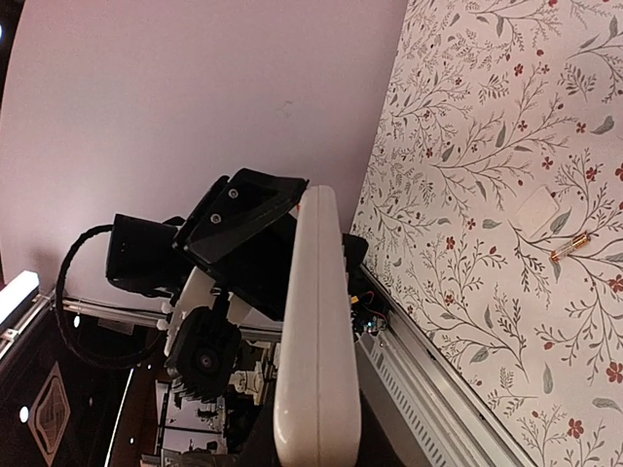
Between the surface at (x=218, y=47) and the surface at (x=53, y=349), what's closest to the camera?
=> The surface at (x=218, y=47)
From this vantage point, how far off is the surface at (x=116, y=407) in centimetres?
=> 384.2 cm
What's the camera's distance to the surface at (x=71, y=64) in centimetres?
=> 55.5 cm
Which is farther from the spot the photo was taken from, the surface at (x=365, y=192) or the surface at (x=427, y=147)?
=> The surface at (x=365, y=192)
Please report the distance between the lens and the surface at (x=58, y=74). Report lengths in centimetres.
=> 55.3 cm
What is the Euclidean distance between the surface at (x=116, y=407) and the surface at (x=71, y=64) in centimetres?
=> 501.3 cm
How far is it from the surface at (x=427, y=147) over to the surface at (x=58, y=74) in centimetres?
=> 81.2 cm
